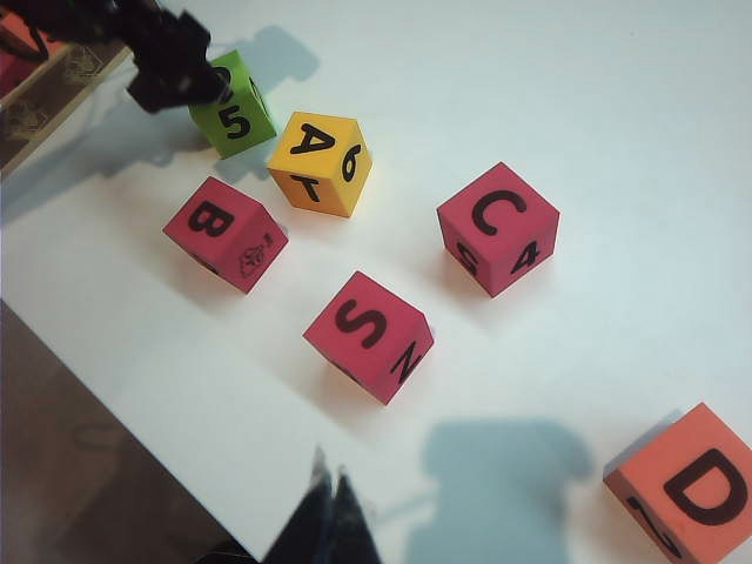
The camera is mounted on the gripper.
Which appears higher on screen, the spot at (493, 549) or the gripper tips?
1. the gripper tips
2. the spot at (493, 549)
1
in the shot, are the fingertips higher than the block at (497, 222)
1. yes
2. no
2
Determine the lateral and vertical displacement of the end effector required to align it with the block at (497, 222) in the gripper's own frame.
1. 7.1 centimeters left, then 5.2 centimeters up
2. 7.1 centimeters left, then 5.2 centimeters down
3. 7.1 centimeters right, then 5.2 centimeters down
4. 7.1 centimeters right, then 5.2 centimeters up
3
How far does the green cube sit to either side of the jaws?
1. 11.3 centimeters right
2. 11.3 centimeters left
2
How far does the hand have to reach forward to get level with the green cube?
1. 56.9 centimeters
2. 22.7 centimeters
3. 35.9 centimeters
3
